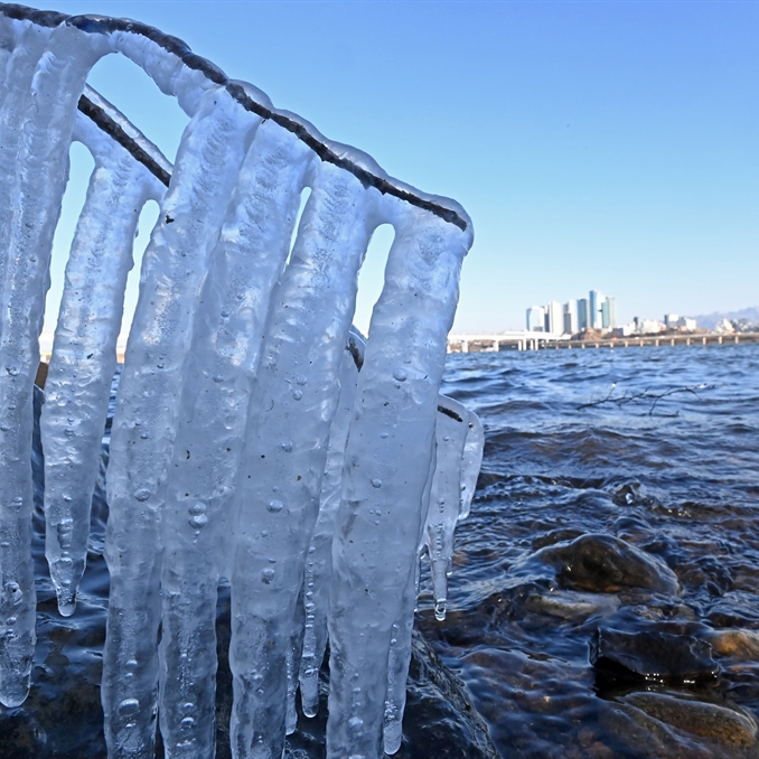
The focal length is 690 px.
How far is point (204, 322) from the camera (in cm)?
55.5
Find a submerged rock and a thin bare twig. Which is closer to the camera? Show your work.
Submerged rock: at (607, 565), depth ≈ 106.1 cm
Thin bare twig: at (643, 397), depth ≈ 288.0 cm
Compare the depths: 106.1 < 288.0
Closer: submerged rock
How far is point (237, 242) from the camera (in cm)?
55.1
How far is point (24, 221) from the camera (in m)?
0.59
